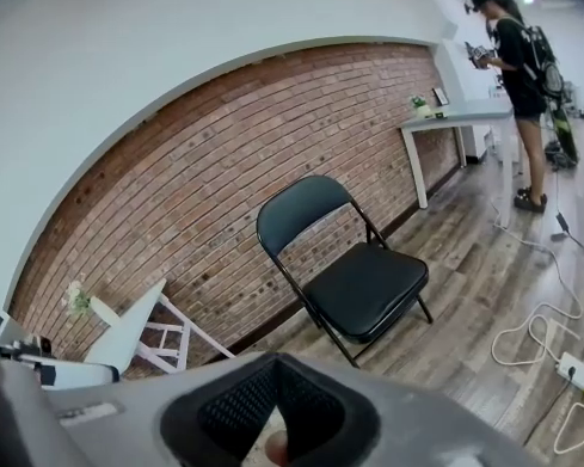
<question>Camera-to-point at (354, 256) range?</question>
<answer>It's 80 cm away.</answer>
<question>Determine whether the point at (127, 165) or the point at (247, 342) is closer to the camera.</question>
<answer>The point at (127, 165), it seems.</answer>
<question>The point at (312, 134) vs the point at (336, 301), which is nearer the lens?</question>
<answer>The point at (336, 301) is nearer.</answer>
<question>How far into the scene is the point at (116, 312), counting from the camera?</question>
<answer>Its depth is about 72 cm.</answer>
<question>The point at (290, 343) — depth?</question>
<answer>Somewhere near 99 cm.</answer>
